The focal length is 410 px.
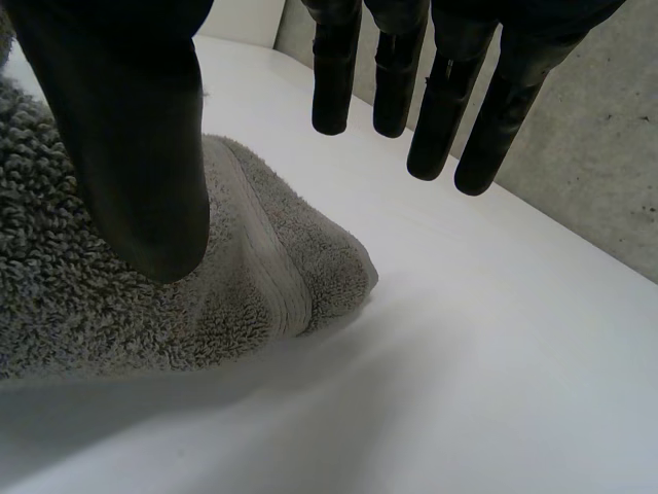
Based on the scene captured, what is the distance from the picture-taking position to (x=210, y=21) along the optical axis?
775 millimetres

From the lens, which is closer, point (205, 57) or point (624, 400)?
point (624, 400)

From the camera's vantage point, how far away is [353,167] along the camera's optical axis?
0.469 meters

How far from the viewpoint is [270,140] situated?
44.8 centimetres

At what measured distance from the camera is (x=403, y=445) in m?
0.194

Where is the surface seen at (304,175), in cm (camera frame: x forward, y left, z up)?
(40.1, 2.0, 6.7)

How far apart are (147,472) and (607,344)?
0.366 m

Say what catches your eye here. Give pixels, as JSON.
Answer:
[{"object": "flat hem band", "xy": [272, 268]}]

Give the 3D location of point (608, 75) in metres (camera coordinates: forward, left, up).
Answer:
(0.532, -0.375, 0.223)

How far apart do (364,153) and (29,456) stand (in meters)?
0.454

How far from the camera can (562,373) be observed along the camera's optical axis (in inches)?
11.31

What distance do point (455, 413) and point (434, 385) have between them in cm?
1.8

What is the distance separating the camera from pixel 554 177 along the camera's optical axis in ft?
1.965

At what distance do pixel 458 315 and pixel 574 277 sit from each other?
0.229 m

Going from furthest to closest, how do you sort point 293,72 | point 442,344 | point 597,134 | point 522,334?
point 293,72, point 597,134, point 522,334, point 442,344

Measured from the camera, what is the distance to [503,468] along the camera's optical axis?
7.99 inches

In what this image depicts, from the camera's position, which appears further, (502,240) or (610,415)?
(502,240)

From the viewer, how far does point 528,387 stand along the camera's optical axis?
0.261 metres
